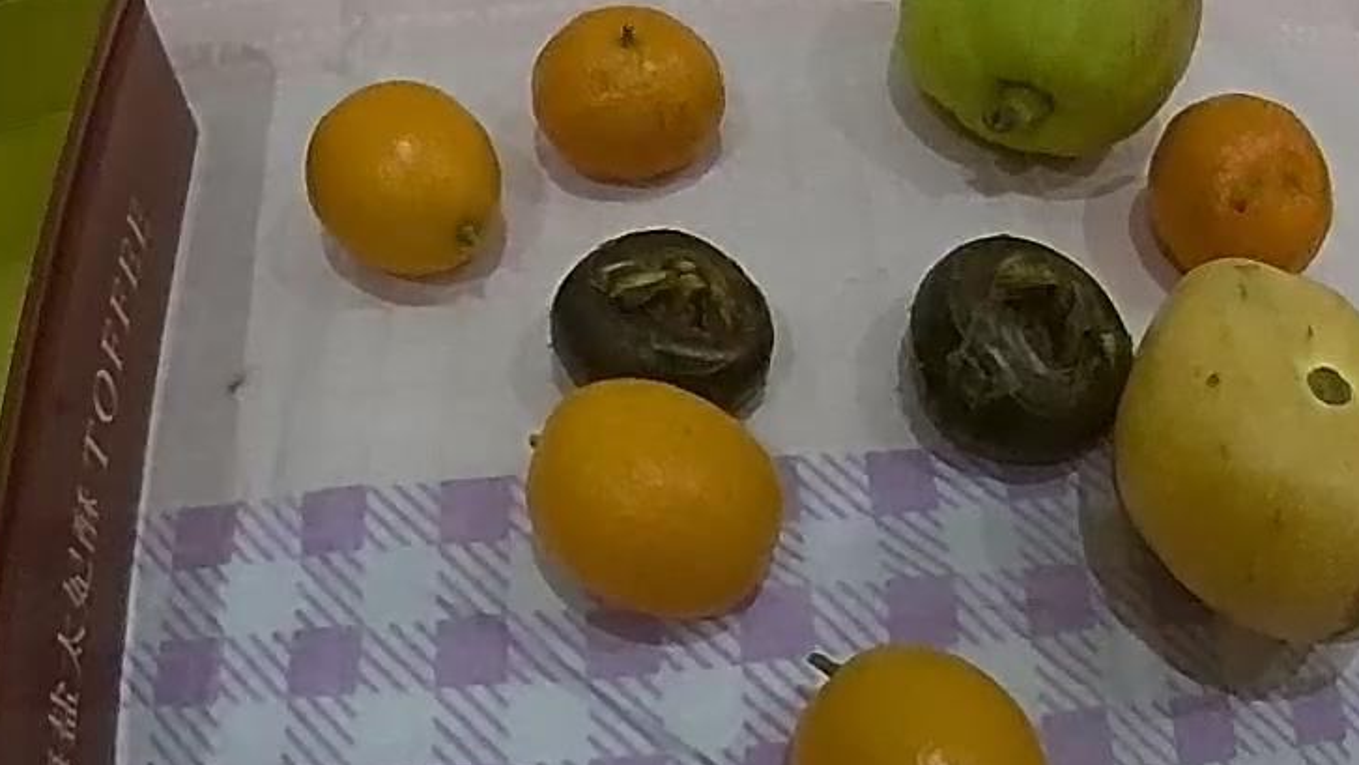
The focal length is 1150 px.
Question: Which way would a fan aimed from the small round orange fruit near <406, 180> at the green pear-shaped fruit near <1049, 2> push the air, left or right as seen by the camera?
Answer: Right

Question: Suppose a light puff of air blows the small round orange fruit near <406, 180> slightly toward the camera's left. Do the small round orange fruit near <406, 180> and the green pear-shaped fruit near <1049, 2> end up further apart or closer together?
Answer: Further apart

